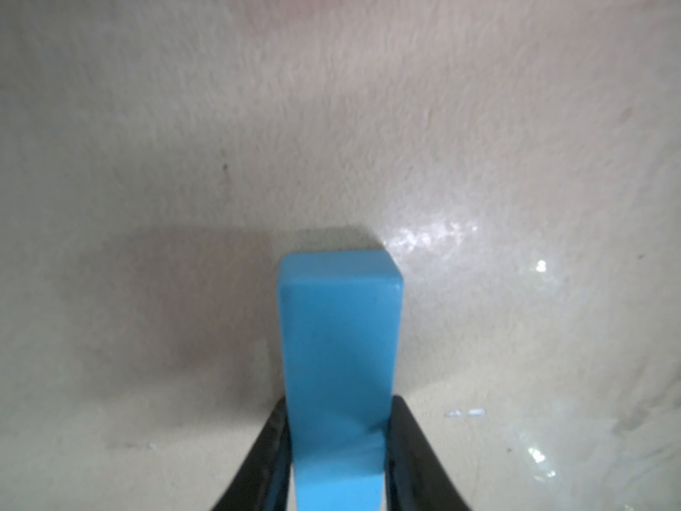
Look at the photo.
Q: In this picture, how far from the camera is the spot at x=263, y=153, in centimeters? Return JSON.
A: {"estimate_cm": 6.6}
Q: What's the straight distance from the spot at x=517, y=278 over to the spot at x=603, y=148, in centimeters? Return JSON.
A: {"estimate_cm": 3.8}
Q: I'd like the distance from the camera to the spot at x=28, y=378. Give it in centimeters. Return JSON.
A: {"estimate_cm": 8.6}
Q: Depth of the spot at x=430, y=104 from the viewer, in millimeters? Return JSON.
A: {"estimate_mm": 65}
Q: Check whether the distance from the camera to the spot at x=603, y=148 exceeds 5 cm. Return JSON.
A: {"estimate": true}
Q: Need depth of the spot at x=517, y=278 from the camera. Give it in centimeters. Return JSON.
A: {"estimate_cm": 8.6}
